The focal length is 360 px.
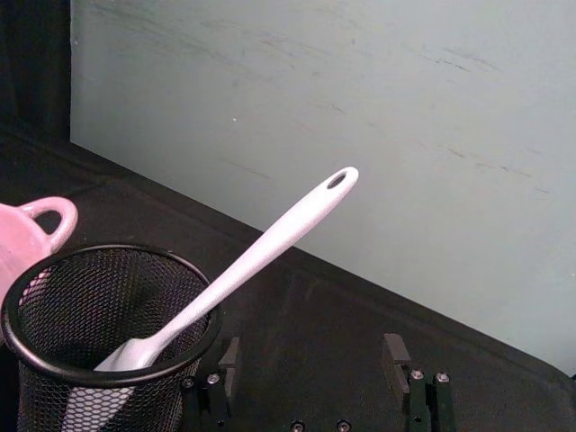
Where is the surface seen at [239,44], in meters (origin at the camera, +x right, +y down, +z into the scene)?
(-0.090, -0.325, 0.665)

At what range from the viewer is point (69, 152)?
0.47 meters

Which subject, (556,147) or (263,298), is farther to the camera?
(556,147)

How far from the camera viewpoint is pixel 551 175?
23.36 inches

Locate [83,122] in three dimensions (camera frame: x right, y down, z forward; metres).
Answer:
(-0.510, -0.234, 0.876)

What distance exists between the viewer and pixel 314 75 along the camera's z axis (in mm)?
645

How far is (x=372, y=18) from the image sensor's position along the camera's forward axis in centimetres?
57.9

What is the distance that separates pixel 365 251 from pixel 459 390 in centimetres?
43.7

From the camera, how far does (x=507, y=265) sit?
0.68m

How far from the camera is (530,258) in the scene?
2.173 ft

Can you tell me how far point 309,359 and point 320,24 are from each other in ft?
1.78

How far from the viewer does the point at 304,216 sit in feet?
0.52

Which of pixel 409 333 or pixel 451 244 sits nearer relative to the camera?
pixel 409 333

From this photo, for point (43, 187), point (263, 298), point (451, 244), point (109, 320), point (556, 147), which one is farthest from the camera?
point (451, 244)

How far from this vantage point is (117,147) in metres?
0.87

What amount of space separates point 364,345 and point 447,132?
1.423ft

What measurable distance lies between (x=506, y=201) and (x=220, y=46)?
1.983 feet

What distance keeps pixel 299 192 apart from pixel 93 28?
56.5 cm

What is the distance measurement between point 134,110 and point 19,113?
26.6cm

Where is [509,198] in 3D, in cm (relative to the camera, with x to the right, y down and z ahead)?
(39.7, -3.3, 62.9)

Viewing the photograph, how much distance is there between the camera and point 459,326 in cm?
41.6

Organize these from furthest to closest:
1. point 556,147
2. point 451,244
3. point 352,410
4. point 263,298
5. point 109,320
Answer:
point 451,244, point 556,147, point 263,298, point 352,410, point 109,320
